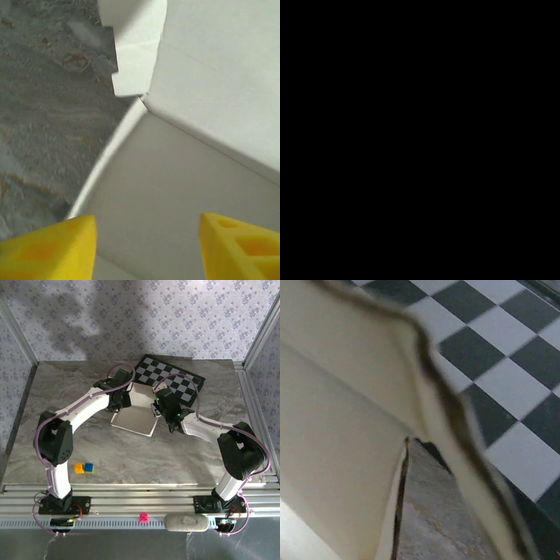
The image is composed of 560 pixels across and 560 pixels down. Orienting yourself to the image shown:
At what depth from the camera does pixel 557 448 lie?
233 millimetres

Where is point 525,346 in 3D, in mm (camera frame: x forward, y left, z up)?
(281, -77, 54)

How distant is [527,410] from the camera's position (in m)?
0.246

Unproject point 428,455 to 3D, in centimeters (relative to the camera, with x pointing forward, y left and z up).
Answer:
(25.5, -0.6, -2.6)

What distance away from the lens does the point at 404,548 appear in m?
0.214

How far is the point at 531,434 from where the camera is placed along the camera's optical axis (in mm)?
234

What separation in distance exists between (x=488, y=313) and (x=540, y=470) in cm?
13.6

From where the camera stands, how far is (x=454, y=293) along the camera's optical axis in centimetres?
29.9

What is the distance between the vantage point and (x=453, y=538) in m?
0.225

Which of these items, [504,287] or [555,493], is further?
[504,287]

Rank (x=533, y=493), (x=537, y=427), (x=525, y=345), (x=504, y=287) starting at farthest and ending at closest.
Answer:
(x=504, y=287)
(x=525, y=345)
(x=537, y=427)
(x=533, y=493)

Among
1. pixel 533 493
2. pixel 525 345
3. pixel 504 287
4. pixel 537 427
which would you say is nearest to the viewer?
pixel 533 493

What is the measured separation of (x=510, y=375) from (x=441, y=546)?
127mm

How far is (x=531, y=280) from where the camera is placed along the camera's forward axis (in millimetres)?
331

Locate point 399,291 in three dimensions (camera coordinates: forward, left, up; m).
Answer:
(0.286, 0.017, 0.100)

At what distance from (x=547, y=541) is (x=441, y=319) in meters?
0.172

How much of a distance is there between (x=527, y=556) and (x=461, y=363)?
0.135 m

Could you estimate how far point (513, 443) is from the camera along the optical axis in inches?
8.95

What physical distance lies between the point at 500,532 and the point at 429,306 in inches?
6.87

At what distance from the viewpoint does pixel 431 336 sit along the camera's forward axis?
263 mm

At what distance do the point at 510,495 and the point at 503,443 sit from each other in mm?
32

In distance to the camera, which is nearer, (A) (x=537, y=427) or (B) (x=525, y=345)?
(A) (x=537, y=427)

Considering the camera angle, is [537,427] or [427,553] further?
[537,427]
